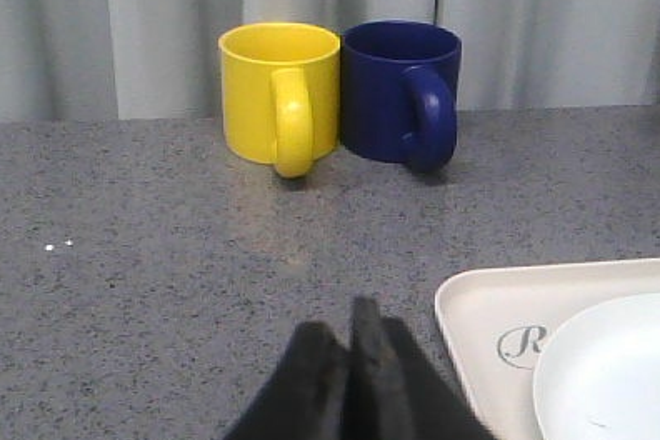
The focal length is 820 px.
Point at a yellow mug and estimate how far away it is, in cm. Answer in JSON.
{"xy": [280, 65], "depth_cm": 56.0}
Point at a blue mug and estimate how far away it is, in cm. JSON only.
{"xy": [399, 65], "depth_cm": 56.6}
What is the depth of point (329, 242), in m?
0.512
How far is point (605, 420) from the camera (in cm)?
38.1
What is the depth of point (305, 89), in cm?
55.6
